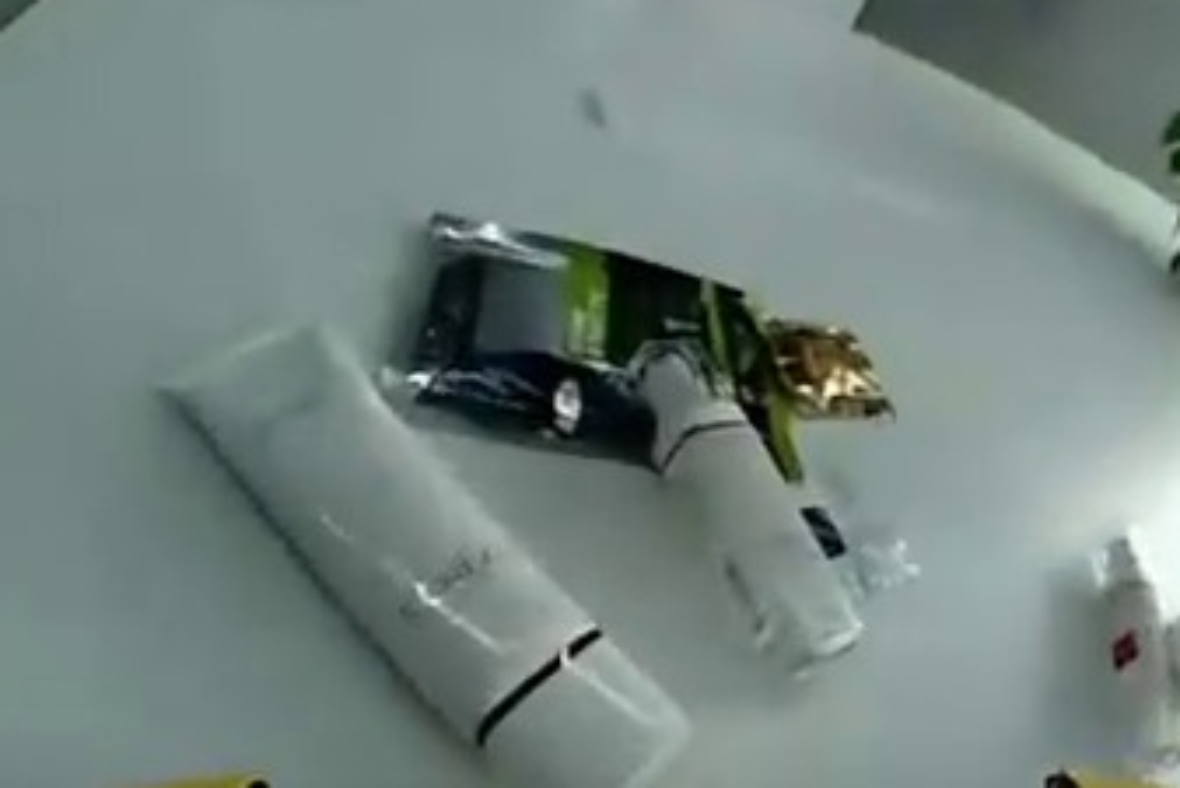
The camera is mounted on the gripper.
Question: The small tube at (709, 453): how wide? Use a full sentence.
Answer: The width of the small tube at (709, 453) is 1.2in.

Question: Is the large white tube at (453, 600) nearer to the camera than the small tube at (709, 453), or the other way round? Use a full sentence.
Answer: Of the two, the small tube at (709, 453) and the large white tube at (453, 600), the one nearest the camera is the large white tube.

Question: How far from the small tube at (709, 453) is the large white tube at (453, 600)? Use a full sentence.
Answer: The Euclidean distance from the large white tube at (453, 600) to the small tube at (709, 453) measures 3.9in.

